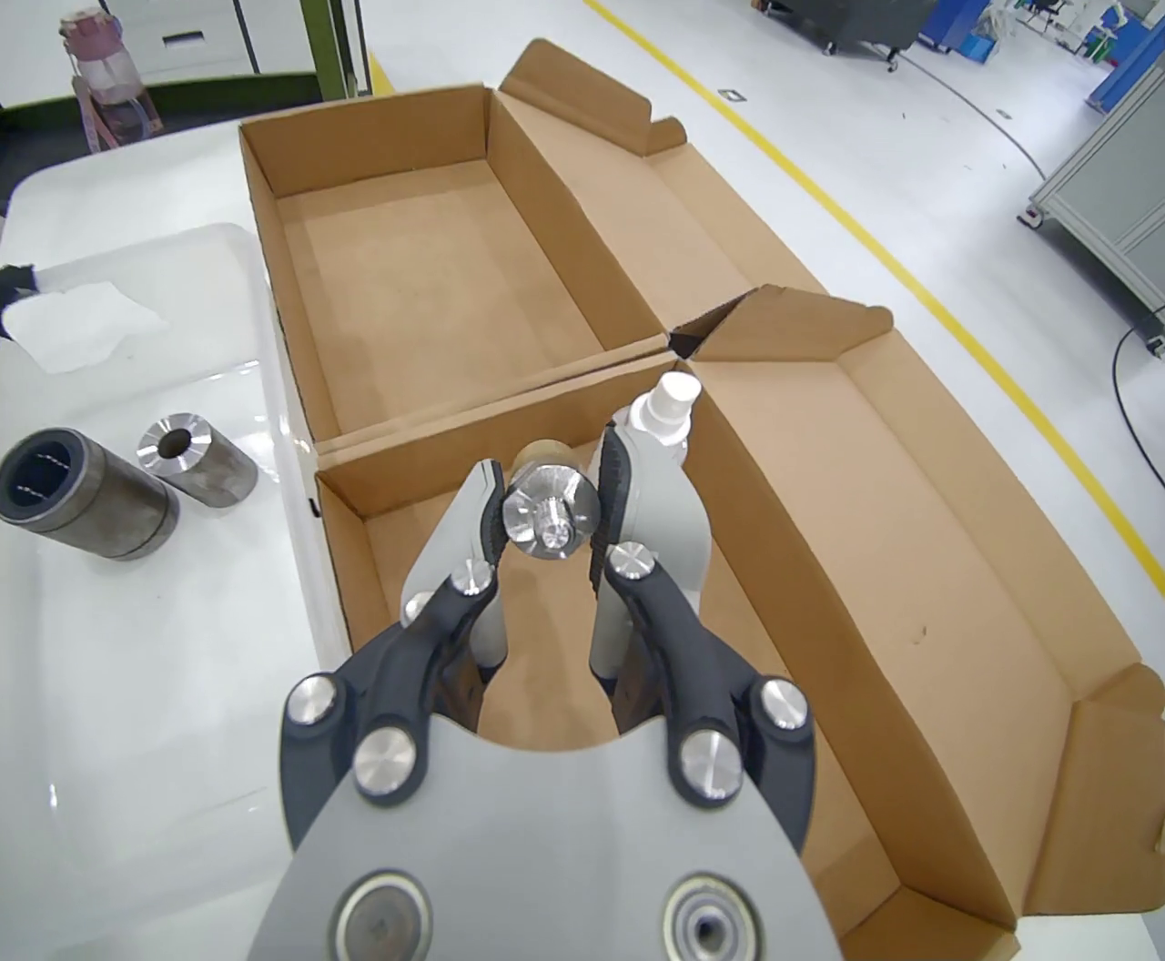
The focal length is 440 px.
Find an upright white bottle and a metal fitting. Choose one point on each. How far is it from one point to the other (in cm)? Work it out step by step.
Upright white bottle: pixel (664, 407), depth: about 16.5 cm
Metal fitting: pixel (542, 520), depth: about 11.2 cm
Offset in the image plane: about 5.6 cm
Depth offset = 16.5 - 11.2 = 5.3 cm
Distance = sqrt(offset in the image plane^2 + depth offset^2) = sqrt(5.6^2 + 5.3^2) = 7.7 cm
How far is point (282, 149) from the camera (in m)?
0.349
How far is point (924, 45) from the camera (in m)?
3.248
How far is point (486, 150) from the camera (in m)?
0.422
